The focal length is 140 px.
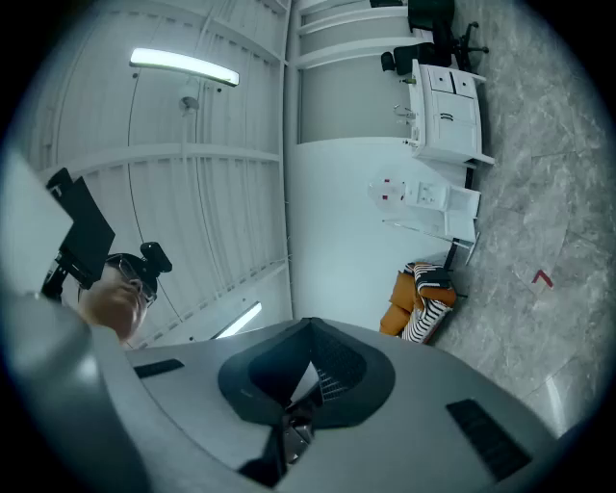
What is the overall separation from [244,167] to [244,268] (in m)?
1.582

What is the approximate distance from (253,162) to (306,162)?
0.830 meters

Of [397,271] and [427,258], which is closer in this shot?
[427,258]

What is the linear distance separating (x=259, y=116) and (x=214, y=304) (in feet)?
9.623

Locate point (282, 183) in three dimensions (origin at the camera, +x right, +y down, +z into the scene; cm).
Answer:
(-48.2, -111.8, 233.6)

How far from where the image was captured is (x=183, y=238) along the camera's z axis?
134.1cm

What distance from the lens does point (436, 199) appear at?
1.257m

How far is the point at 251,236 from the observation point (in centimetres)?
229.3

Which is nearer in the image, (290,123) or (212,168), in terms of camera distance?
(212,168)

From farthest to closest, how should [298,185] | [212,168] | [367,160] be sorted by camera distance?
1. [298,185]
2. [367,160]
3. [212,168]

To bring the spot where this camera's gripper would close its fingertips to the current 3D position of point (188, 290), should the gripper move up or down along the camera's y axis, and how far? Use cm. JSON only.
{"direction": "down", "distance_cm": 47.0}

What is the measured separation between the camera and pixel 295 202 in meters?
2.518

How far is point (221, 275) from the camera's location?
1.907 metres

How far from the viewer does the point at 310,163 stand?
2.106 meters

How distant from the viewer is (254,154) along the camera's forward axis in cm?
172.8

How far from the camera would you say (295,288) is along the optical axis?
3313 millimetres

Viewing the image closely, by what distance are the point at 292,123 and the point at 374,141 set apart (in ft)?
4.666

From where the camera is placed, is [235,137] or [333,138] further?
[333,138]

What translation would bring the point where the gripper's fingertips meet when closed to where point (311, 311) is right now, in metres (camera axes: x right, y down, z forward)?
(0.023, 1.471, 3.249)

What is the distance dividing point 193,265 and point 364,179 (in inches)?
97.94

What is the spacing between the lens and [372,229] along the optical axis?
6.571ft

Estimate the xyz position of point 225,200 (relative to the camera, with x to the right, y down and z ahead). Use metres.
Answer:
(-1.140, -0.644, 1.735)

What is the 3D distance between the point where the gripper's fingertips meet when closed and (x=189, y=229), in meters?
1.916

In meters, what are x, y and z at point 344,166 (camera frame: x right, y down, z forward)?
(0.476, -1.179, 1.880)

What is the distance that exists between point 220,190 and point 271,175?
99.6cm

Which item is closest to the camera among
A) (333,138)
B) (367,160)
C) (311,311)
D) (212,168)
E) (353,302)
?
(212,168)

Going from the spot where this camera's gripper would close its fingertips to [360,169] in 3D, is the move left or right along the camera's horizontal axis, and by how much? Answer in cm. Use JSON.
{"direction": "right", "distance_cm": 69.0}
